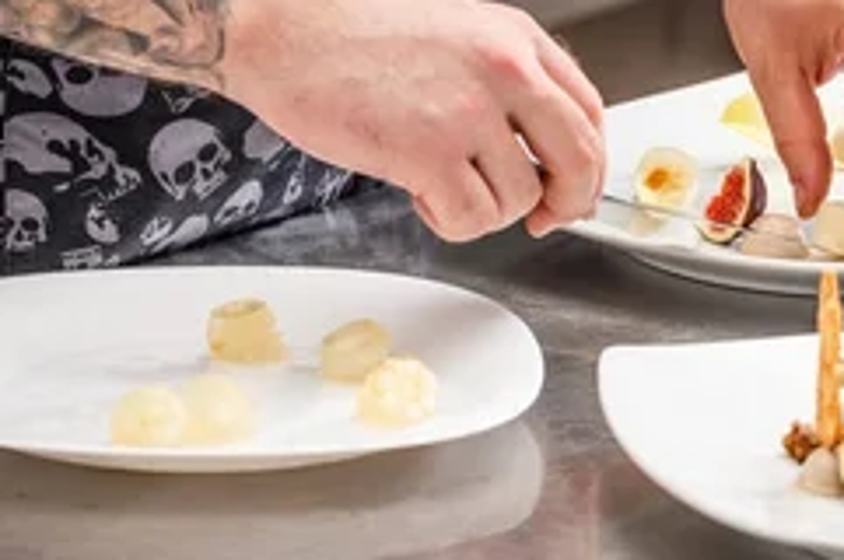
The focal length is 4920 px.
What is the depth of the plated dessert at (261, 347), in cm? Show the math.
Edge pixels: (112, 413), (437, 386)
Real span ≈ 12.0 cm
Span in the image = √((437 - 112)² + (413 - 386)²) = 326 px
Depth = focal length · real span / span in the image = 4920 · 12.0 / 326 = 181.1 cm
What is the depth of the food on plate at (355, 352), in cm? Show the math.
Edge pixels: (320, 353), (391, 353)
Real span ≈ 2.7 cm
Span in the image = 391 - 320 = 71 px
Depth = focal length · real span / span in the image = 4920 · 2.7 / 71 = 187.1 cm
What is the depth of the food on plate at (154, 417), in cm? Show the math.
Edge pixels: (111, 417), (189, 417)
Real span ≈ 2.8 cm
Span in the image = 189 - 111 = 78 px
Depth = focal length · real span / span in the image = 4920 · 2.8 / 78 = 176.6 cm
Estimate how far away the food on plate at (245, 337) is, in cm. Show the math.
Edge pixels: (206, 335), (282, 335)
Real span ≈ 2.9 cm
Span in the image = 282 - 206 = 76 px
Depth = focal length · real span / span in the image = 4920 · 2.9 / 76 = 187.7 cm
